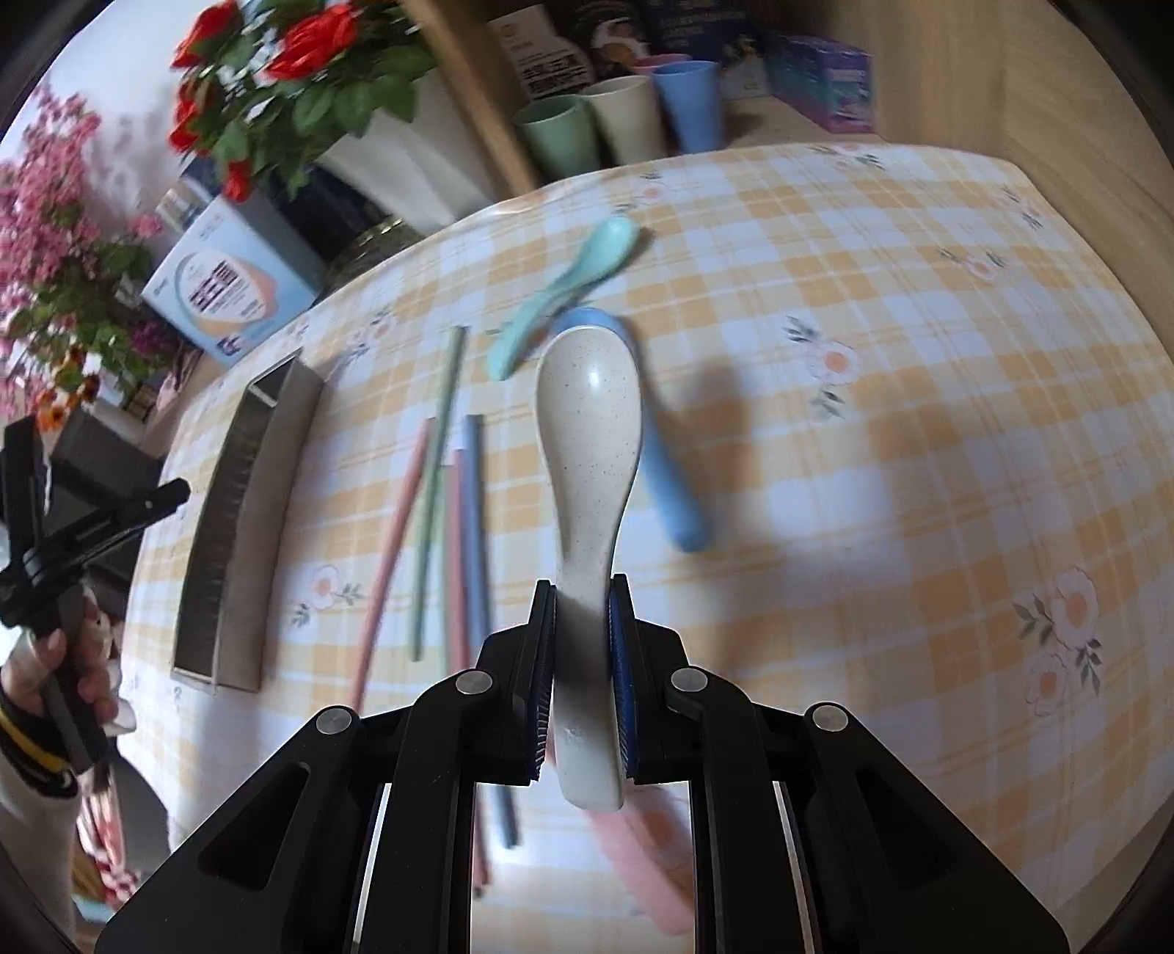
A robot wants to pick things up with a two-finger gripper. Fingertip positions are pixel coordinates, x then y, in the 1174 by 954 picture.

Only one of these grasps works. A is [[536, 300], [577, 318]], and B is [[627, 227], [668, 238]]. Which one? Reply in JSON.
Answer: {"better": "A", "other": "slips"}

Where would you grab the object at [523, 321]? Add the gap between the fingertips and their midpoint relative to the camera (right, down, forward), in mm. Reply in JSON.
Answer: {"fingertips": [[553, 274], [592, 307]], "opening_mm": 56, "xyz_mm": [-5, -132, 283]}

